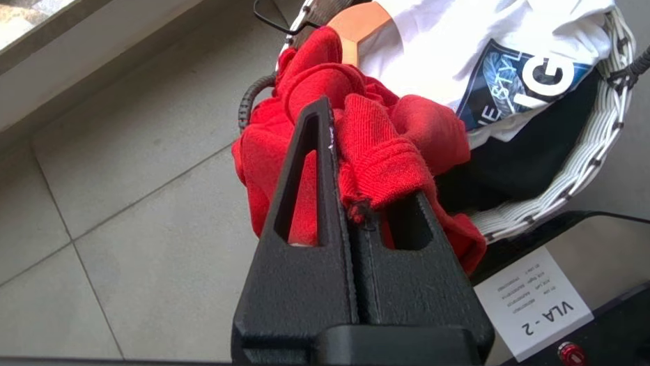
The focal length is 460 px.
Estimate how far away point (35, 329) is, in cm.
89.3
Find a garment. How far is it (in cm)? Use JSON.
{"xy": [501, 42], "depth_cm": 46.4}
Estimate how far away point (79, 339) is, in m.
0.874
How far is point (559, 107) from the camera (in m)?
0.466
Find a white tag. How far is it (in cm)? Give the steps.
Position in the image: (529, 297)
Edge pixels: (510, 265), (556, 341)
Apparent span = sqrt((556 - 510)^2 + (341 - 265)^2) = 89 px
Physical span ≈ 9.5 cm
Depth = focal length * physical span / apparent span = 460 * 9.5 / 89 = 49.1 cm
